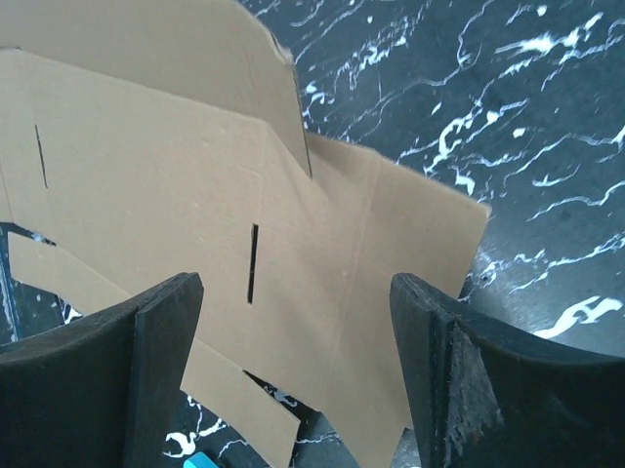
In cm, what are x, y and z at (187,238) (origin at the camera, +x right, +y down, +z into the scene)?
(-8.6, 0.1, 26.5)

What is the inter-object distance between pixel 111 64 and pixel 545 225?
30.1 centimetres

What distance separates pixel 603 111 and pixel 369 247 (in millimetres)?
186

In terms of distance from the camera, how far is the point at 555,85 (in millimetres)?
256

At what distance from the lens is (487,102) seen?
0.27m

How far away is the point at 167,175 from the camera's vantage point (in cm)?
25.7

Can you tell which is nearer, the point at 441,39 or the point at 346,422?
the point at 346,422

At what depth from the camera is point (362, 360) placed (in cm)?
21.2

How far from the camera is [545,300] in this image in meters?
0.24

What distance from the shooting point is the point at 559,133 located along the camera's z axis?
0.821 feet

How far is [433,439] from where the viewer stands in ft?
0.32

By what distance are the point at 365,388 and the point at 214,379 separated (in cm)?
14.1

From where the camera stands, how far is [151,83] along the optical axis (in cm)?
23.7

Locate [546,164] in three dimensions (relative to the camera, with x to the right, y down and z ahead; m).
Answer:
(0.153, -0.048, 0.250)

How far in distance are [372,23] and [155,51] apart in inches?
7.34

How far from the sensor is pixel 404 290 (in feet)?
0.42

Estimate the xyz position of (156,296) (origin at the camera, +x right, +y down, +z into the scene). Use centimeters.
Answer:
(-4.8, 1.8, 11.8)

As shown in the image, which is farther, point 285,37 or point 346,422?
point 285,37

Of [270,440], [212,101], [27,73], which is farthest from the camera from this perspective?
[27,73]

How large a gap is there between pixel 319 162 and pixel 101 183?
20.4 centimetres

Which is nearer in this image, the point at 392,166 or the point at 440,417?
the point at 440,417

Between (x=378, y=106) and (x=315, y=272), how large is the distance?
0.521 ft

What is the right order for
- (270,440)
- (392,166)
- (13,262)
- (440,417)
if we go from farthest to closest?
(13,262)
(270,440)
(392,166)
(440,417)
